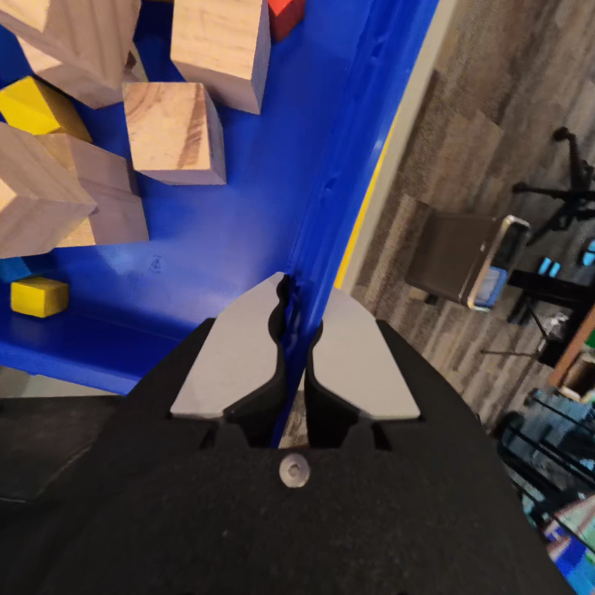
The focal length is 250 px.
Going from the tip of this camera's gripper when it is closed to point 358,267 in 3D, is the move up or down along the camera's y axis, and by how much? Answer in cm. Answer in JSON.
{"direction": "up", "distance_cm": 4.3}

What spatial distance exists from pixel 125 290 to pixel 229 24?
16.7cm

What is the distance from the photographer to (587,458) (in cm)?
382.3

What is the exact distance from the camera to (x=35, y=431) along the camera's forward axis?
36.3cm

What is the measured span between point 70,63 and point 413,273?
1.509 m

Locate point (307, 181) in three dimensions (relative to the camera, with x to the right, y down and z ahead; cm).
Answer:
(0.6, -7.7, 16.5)

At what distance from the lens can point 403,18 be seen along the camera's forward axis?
85mm

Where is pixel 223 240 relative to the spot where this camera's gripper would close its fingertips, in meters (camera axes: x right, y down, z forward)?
(-0.051, -0.030, 0.032)

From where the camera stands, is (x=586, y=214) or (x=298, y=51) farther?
(x=586, y=214)

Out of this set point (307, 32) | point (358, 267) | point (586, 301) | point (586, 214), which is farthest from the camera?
point (586, 214)

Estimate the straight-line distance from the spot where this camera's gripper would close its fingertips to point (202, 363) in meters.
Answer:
0.078

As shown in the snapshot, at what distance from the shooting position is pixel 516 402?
2712 mm

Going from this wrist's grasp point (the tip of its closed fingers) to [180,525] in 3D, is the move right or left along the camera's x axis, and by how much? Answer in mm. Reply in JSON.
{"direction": "left", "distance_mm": 19}

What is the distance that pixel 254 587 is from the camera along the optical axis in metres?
0.037

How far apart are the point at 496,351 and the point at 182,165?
258.6cm

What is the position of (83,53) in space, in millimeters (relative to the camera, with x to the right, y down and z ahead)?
(-85, -97, 99)

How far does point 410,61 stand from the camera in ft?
0.260

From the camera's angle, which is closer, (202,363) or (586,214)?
(202,363)

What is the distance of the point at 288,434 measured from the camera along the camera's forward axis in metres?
1.520

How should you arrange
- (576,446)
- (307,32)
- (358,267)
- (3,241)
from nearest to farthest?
(3,241) < (307,32) < (358,267) < (576,446)

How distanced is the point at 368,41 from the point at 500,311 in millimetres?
2434

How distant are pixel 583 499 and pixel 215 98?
349.6cm

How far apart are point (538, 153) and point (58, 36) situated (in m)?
2.256

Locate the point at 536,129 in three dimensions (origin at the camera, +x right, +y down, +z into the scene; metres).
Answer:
(1.384, -0.973, 1.445)

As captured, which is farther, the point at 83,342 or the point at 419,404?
the point at 83,342

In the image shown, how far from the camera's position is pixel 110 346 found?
0.546 ft

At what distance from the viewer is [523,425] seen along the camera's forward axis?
9.987 feet
